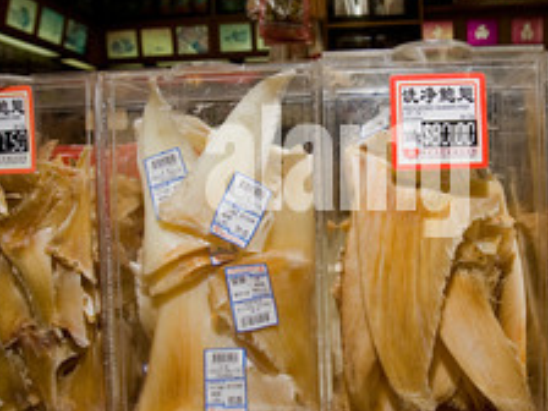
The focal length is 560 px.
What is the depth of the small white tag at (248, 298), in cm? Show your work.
Opposite edges: (244, 264), (257, 331)
Physical span: about 9.6 cm
Span in pixels = sqrt((257 - 244)^2 + (331 - 264)^2) = 68 px
Depth = focal length * physical span / span in pixels = 560 * 9.6 / 68 = 79.1 cm
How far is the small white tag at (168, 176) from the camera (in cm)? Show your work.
Opposite edges: (142, 160), (159, 211)
Physical span: about 8.0 cm
Span in pixels = sqrt((159 - 142)^2 + (211 - 160)^2) = 54 px
Depth = focal length * physical span / span in pixels = 560 * 8.0 / 54 = 83.0 cm
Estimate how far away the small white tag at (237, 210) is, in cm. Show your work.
Opposite edges: (256, 180), (226, 242)
Physical span: about 9.8 cm
Span in pixels = sqrt((256 - 226)^2 + (242 - 180)^2) = 69 px
Depth = focal length * physical span / span in pixels = 560 * 9.8 / 69 = 79.5 cm
